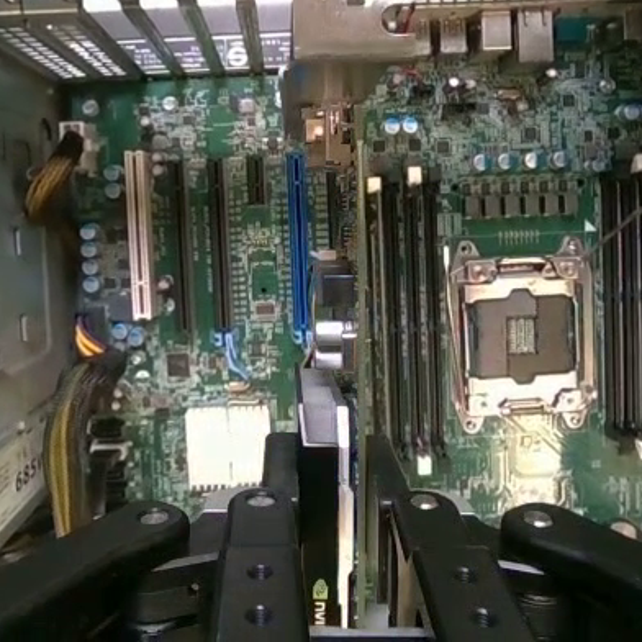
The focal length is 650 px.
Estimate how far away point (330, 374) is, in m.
0.17
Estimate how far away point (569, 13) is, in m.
0.32
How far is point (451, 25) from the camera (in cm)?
31.5
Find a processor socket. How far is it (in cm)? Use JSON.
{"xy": [519, 310], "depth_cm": 33.7}
